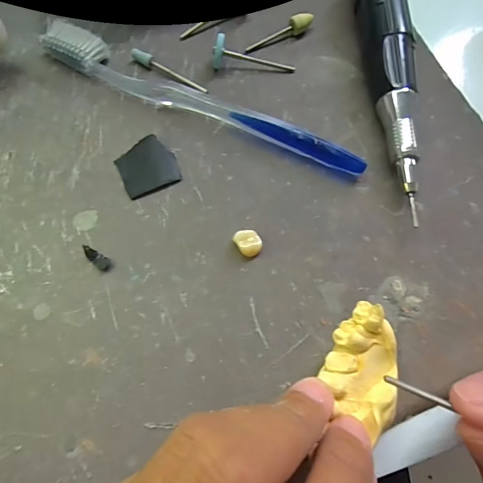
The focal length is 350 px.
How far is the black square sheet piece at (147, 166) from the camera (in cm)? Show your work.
Edges: (121, 178), (174, 155)
Actual size across the line of sight ≈ 2.9 cm
Size in the image = √((174 − 121)² + (178 − 155)²) = 58 px
Distance from the camera = focal length × actual size / size in the image = 350 × 2.9 / 58 = 17.5 cm
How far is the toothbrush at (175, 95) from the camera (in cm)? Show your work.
Edges: (43, 33), (354, 175)
Actual size across the line of sight ≈ 17.7 cm
Size in the image = √((354 − 43)² + (175 − 33)²) = 342 px
Distance from the camera = focal length × actual size / size in the image = 350 × 17.7 / 342 = 18.1 cm
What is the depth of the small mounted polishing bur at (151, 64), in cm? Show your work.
Edges: (131, 52), (207, 91)
Actual size across the line of sight ≈ 4.8 cm
Size in the image = √((207 − 131)² + (91 − 52)²) = 85 px
Distance from the camera = focal length × actual size / size in the image = 350 × 4.8 / 85 = 19.8 cm
